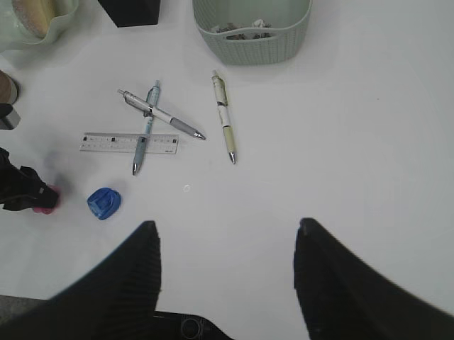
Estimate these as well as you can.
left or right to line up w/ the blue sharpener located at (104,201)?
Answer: left
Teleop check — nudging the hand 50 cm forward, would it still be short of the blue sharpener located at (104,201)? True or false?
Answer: False.
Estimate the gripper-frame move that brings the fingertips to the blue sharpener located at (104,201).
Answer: 16.0 cm left, then 18.1 cm down, then 31.5 cm forward.
